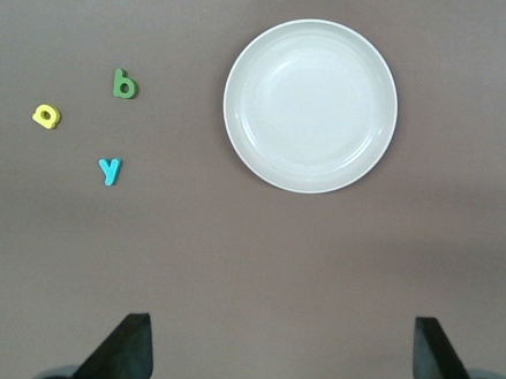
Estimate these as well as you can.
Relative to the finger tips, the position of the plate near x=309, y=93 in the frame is higher.
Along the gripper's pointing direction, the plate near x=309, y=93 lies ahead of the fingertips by 376 mm.
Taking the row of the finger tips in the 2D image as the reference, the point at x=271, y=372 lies below it.
